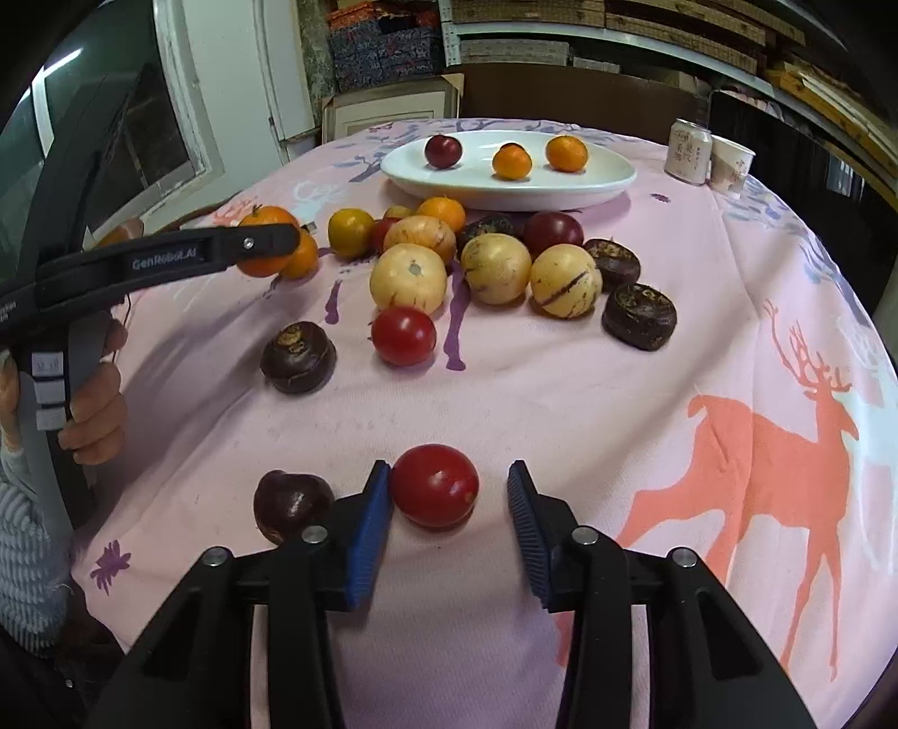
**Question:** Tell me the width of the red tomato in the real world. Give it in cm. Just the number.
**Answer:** 2.9

